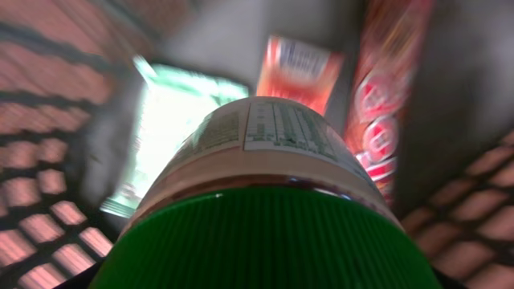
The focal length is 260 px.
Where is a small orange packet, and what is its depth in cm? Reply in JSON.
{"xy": [300, 65], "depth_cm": 18.1}
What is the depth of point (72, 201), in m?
0.208
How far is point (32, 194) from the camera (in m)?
0.181
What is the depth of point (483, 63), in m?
0.207
